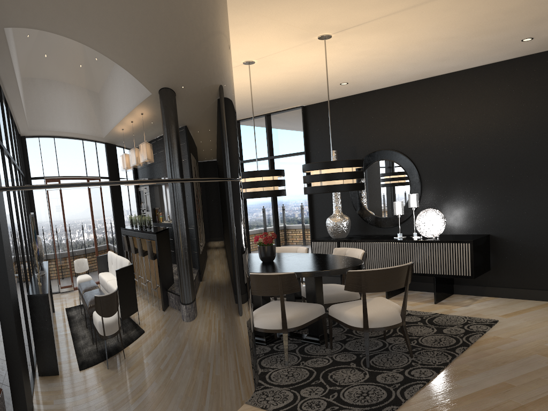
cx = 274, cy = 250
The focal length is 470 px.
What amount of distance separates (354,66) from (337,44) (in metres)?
0.87

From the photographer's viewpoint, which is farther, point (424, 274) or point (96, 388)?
point (424, 274)

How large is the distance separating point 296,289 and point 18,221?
3.09 meters

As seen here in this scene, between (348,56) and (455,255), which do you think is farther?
(455,255)

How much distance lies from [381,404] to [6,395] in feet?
8.68

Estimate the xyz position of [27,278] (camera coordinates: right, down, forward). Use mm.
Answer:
(-455, 50, 873)

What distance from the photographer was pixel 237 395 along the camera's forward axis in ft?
4.00

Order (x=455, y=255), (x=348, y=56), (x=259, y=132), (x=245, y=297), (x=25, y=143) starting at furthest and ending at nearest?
1. (x=259, y=132)
2. (x=455, y=255)
3. (x=348, y=56)
4. (x=245, y=297)
5. (x=25, y=143)

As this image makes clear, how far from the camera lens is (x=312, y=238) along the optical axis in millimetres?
7372

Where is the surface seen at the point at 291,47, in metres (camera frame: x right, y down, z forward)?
(0.16, -1.83, 4.25)

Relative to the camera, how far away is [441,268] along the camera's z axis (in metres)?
5.51

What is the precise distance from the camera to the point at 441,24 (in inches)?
155

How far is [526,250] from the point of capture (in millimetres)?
5437

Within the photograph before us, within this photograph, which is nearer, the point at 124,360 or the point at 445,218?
the point at 124,360

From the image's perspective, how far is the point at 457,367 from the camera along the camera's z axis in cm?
366

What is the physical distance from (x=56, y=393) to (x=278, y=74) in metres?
4.82

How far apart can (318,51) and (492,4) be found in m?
1.50

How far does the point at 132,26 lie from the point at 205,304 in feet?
2.01

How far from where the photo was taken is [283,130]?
7470 millimetres

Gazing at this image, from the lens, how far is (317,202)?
23.8ft

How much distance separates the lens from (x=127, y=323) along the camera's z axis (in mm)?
969

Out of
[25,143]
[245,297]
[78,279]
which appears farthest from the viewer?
[245,297]

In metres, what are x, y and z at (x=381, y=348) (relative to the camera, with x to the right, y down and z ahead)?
(0.95, 0.86, 4.17)
